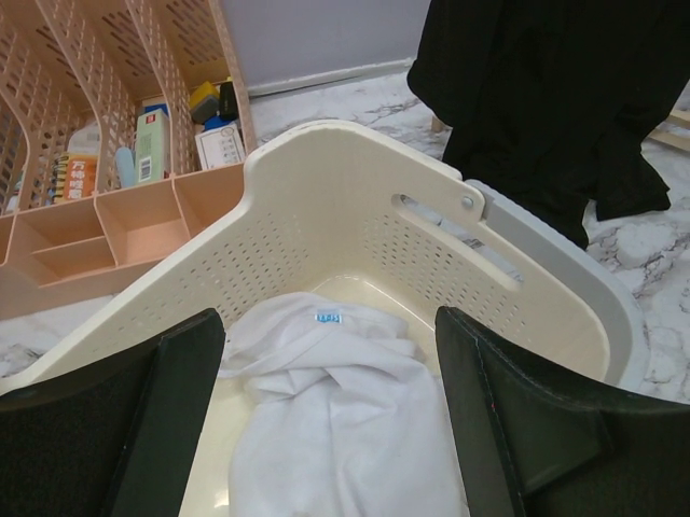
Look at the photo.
What depth would a depth sensor at the camera report for the white garment at (325, 399)? Give it in mm. Just the number.
Answer:
348
Does the spot at (373, 147) or the spot at (576, 394) sit farther from the camera?
Answer:
spot at (373, 147)
From the camera, how far is the cream basket at (356, 150)? Give it in mm. Just the number.
Answer:
310
The spot at (30, 211) is it farther from camera than the spot at (394, 406)? Return a boolean.
Answer:
True
The spot at (179, 138) — depth? Give it in mm. Just the number.
Answer:
503
what is distance between the white garment at (325, 399) and the spot at (292, 397)
Give it in mm. Just the number.
Answer:
31
Is the spot at (292, 397) at a shallower depth than the spot at (173, 66)? Return a boolean.
Answer:
True
